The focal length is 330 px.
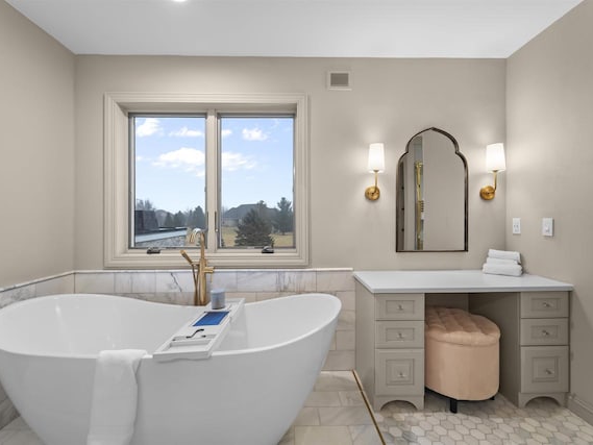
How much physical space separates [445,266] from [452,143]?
93 centimetres

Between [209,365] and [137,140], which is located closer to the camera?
[209,365]

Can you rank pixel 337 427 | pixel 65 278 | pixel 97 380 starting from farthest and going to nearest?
pixel 65 278 > pixel 337 427 > pixel 97 380

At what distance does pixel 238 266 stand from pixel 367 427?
133 cm

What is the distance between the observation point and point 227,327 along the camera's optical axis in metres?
1.82

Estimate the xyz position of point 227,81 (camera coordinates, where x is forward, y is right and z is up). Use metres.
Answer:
(2.48, -0.51, 1.04)

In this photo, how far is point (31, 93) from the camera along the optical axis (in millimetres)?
2069

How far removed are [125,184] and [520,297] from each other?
9.27 feet

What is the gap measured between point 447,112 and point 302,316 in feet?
6.06

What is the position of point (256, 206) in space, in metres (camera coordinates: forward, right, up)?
(2.71, -0.32, 0.13)

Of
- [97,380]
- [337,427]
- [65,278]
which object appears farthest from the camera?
[65,278]

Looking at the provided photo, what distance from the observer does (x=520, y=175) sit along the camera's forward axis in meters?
2.40

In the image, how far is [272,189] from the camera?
2.72m

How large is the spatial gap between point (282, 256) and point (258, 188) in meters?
0.61

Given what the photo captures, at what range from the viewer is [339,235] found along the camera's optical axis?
2506 mm

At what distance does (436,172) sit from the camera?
8.29 ft

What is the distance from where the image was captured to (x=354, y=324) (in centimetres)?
248

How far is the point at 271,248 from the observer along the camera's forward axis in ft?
8.71

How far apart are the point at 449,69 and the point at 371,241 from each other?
1421 mm

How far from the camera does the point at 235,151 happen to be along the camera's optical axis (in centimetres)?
269

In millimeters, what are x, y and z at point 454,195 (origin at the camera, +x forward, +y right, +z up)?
(2528, 1195, 204)

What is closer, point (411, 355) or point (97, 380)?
point (97, 380)

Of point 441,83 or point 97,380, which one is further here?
point 441,83
